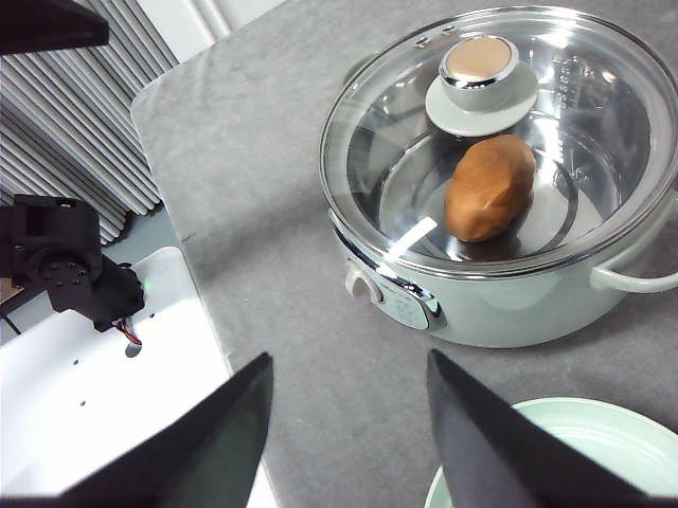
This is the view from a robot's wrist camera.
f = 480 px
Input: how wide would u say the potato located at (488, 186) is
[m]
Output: 0.063 m
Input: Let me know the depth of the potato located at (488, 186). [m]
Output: 0.351 m
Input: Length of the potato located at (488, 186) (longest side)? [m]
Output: 0.090 m
